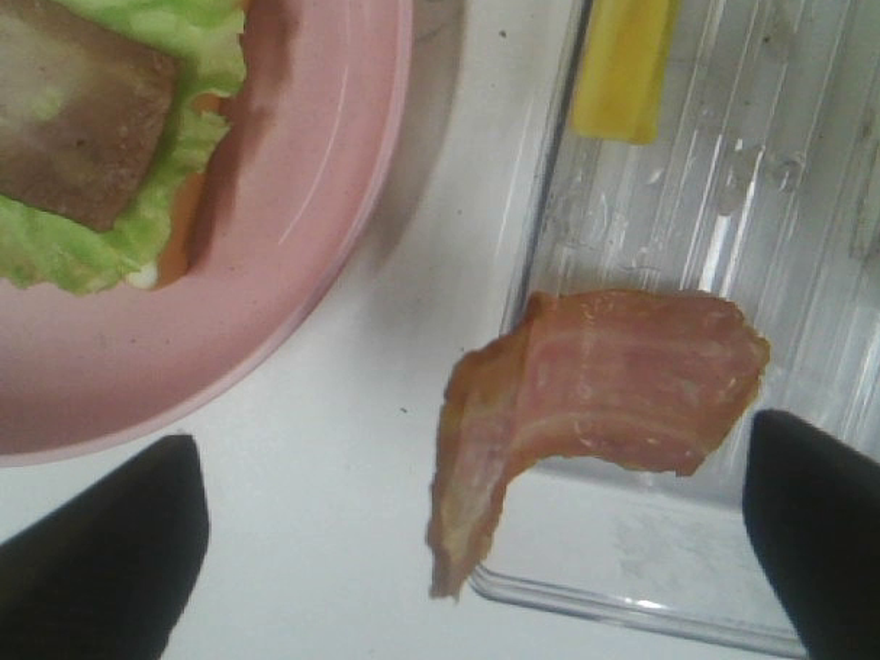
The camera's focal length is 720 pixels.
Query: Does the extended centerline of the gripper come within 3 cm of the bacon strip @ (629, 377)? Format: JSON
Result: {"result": false}
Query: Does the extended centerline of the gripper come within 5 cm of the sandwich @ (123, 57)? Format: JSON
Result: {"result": false}
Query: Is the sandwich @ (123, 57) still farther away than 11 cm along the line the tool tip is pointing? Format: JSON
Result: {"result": false}
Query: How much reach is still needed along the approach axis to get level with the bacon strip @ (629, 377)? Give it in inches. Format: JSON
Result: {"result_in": 2.3}
